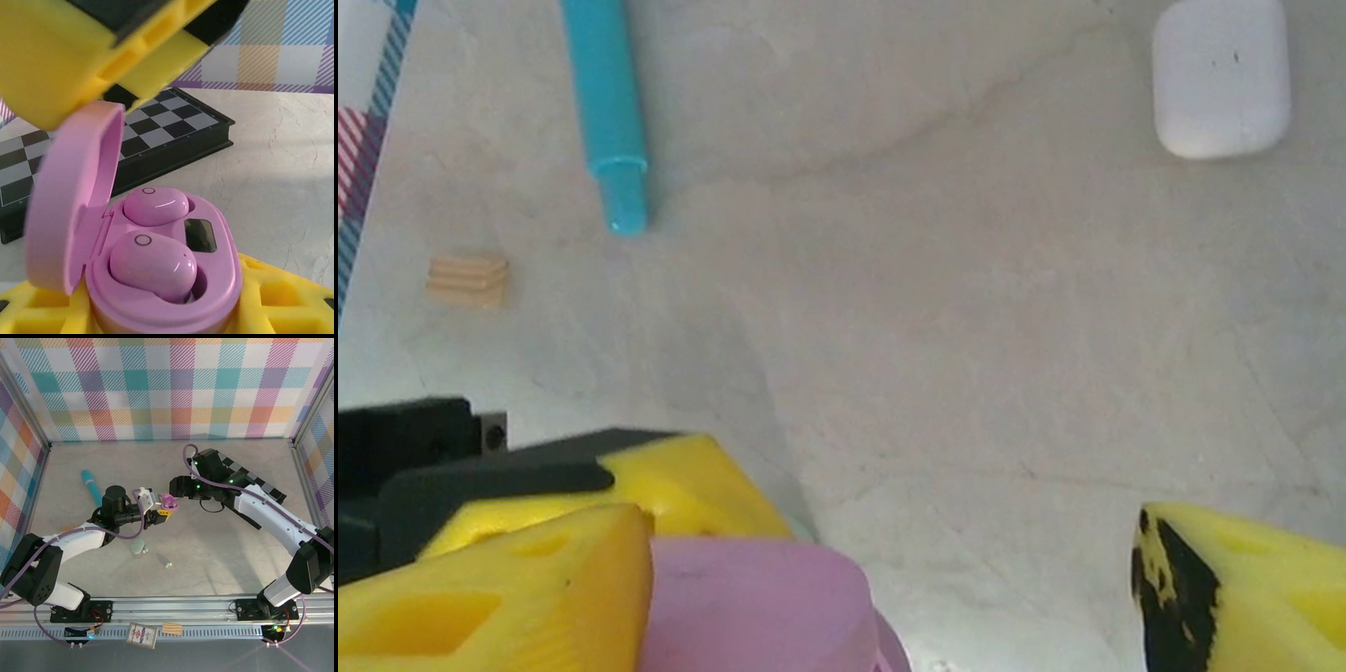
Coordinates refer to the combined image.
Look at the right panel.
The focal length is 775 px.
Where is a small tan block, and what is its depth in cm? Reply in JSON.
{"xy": [466, 281], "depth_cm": 47.8}
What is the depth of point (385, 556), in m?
0.129
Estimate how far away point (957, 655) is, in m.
0.304
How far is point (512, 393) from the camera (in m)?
0.459
